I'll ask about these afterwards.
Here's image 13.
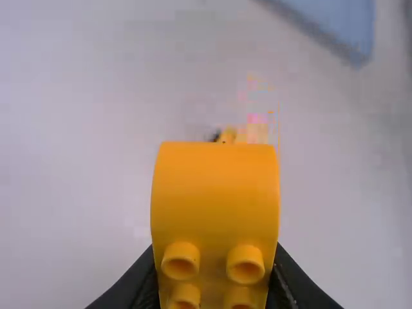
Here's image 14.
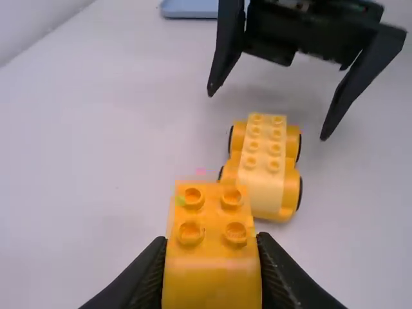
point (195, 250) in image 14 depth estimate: 0.084 m
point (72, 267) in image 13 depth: 0.164 m
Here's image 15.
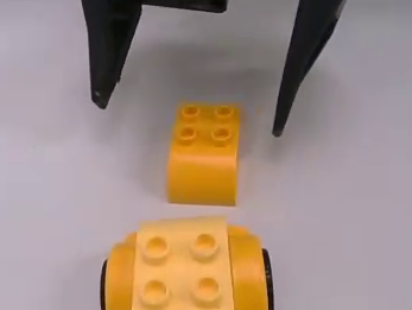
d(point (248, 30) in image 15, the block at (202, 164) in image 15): 0.151 m
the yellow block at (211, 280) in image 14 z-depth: 0.080 m
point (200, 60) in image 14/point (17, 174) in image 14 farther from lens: point (200, 60) in image 14
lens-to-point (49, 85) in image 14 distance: 0.334 m
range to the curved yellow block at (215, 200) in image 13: 0.066 m
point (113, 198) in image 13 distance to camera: 0.192 m
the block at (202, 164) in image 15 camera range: 0.211 m
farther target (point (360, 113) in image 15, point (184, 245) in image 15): point (360, 113) in image 15
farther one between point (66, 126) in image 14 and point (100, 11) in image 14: point (100, 11) in image 14
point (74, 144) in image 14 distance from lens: 0.256 m
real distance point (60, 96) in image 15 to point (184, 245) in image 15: 0.167 m
